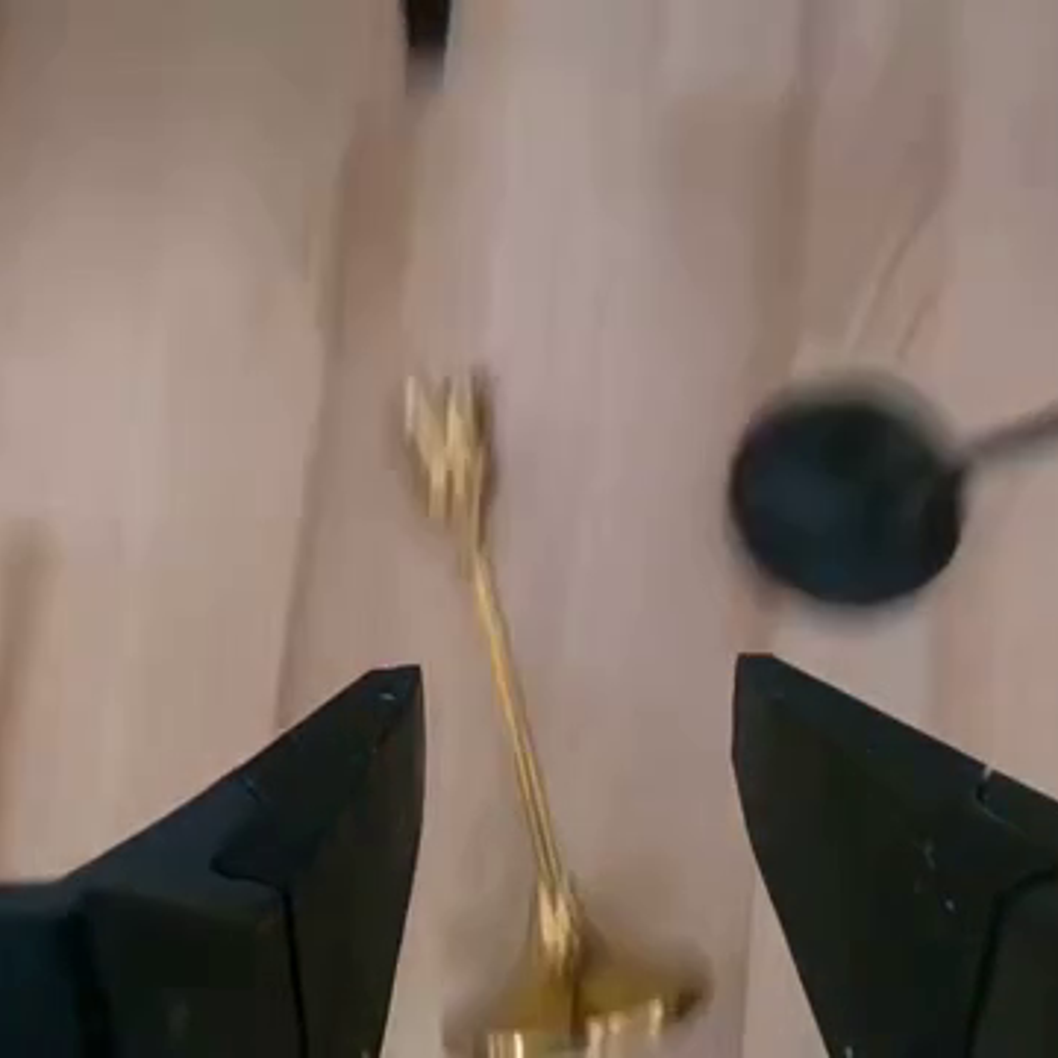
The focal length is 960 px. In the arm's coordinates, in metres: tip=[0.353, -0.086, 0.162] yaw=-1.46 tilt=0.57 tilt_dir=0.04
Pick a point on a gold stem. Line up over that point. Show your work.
Gold stem: at (506, 692)
Going straight down, the gripper lands at: (511, 734)
Error right in the picture ≈ -0.002 m
Error up in the picture ≈ 0.012 m
Picture right, in the arm's axes = (cos(yaw), sin(yaw)) = (cos(-1.46), sin(-1.46)) = (0.111, -0.994)
Picture up, in the arm's axes = (-sin(yaw), cos(yaw)) = (0.994, 0.111)
Move = error right × picture right + error up × picture up = -0.002 × (0.111, -0.994) + 0.012 × (0.994, 0.111) = (0.012, 0.003) m
Goal = tip + move = (0.353, -0.086) + (0.012, 0.003) = (0.365, -0.083) m
Length of the move = √(0.012² + 0.003²) = 0.012 m
Lined up already (within 0.02 m)? 0.012 < 0.02, so yes
